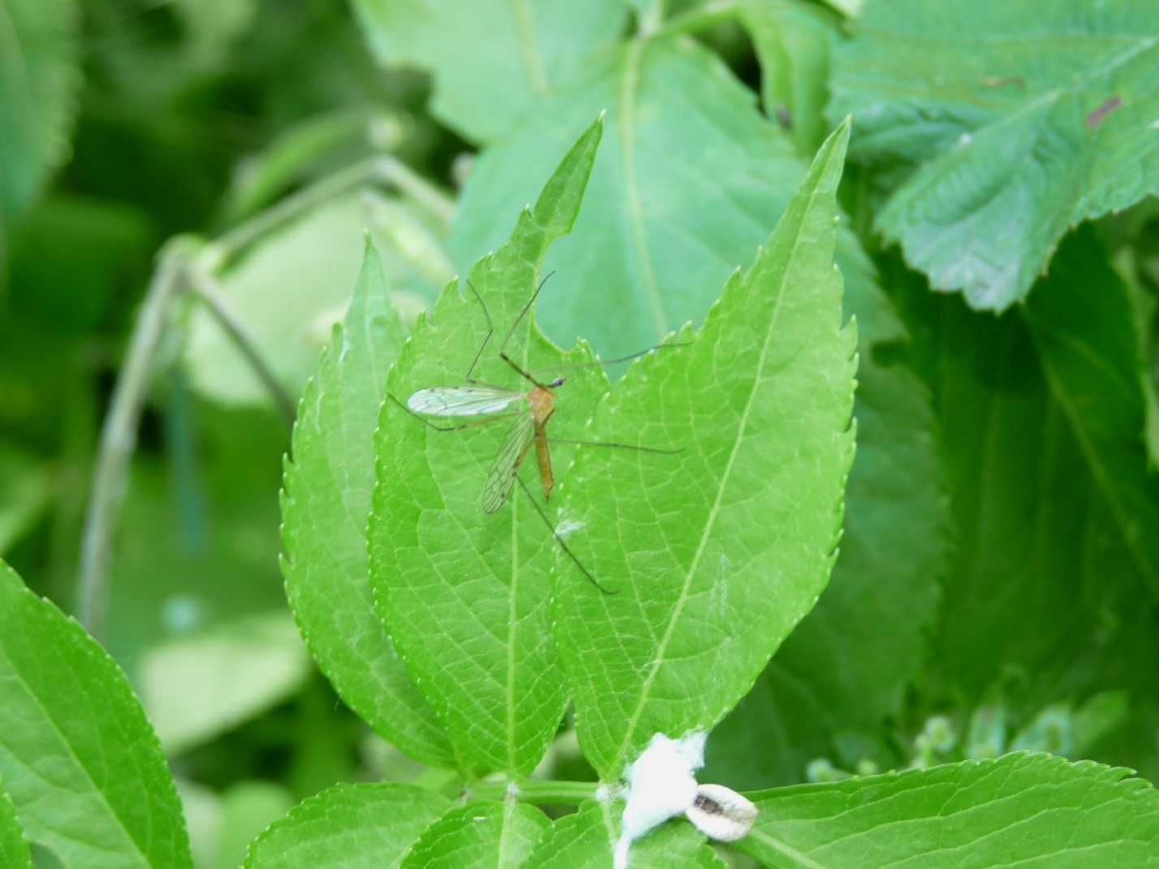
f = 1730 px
The crane fly or the surface at x=885, y=628, farther from camera?
The surface at x=885, y=628 is farther.

The sunlit leaf seen at x=444, y=523 or the surface at x=1044, y=78, farther from camera?
The surface at x=1044, y=78 is farther.

What distance separates the surface at x=883, y=402 from the camera? Roughly is fine.
The camera is 0.25 m from the surface at x=883, y=402.

Find out if the surface at x=840, y=632 is farther than 0.2 m from the camera
yes

